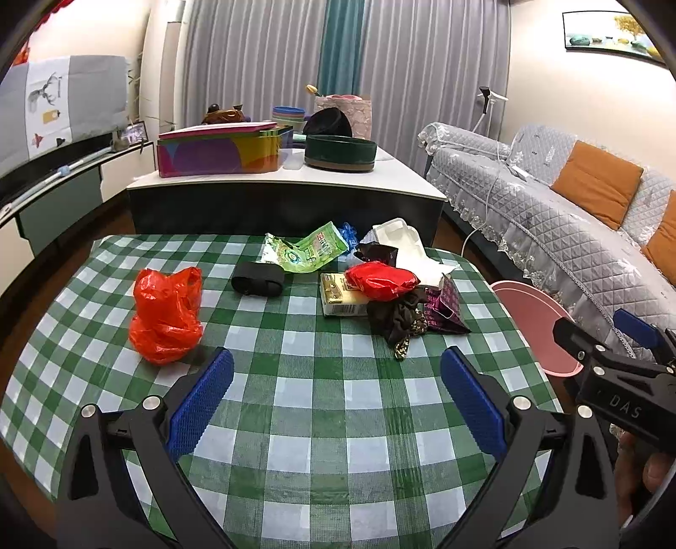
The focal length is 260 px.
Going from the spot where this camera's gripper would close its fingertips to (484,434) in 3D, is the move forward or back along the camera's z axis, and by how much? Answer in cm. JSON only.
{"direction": "back", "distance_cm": 6.7}

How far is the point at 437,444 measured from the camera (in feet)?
0.563

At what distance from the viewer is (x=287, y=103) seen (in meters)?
1.792

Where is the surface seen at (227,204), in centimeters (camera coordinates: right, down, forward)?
(-18.1, -11.7, 39.0)

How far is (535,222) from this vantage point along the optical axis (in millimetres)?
692

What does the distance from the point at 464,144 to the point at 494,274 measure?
41.51 inches

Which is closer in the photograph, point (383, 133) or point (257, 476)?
point (257, 476)

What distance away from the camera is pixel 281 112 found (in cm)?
75.6

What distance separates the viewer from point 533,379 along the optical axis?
222 mm

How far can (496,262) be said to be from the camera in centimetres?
94.3

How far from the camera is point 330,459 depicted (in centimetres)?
16.0

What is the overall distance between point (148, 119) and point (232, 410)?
2.015 meters

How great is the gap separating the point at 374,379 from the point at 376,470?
89mm

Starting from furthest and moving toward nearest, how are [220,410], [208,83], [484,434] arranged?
[208,83], [220,410], [484,434]

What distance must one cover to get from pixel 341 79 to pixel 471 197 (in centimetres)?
143.7

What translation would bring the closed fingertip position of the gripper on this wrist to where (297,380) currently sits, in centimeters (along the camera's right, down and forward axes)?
(-3.7, 5.9, 8.7)

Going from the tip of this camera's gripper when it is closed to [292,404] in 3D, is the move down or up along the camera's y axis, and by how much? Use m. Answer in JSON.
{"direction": "down", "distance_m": 0.074}

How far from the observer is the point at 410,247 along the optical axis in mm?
391

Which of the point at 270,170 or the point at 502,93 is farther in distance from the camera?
the point at 502,93

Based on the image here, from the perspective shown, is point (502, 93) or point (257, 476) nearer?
point (257, 476)

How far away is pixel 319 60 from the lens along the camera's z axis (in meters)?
1.572

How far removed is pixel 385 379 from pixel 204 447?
17.1cm

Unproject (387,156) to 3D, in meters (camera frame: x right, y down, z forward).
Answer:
(0.150, -0.362, 0.724)

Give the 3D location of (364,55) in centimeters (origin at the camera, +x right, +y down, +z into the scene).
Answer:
(21.3, -179.6, 155.6)

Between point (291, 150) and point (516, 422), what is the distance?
0.590 m

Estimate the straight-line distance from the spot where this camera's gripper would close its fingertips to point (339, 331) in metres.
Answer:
0.145

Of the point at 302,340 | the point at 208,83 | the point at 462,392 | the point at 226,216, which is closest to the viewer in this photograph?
the point at 462,392
